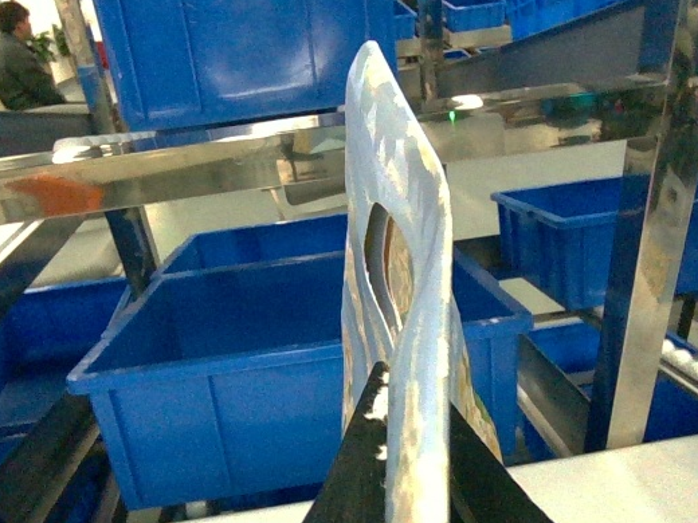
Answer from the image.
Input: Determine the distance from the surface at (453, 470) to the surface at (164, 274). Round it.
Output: It's about 0.85 meters.
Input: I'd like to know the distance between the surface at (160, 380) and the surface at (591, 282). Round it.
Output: They're about 0.74 meters apart.
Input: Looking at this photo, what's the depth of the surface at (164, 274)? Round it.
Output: Approximately 0.87 meters.
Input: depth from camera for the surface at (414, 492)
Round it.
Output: Close to 0.07 meters.
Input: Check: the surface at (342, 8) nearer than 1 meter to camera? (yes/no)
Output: Yes.
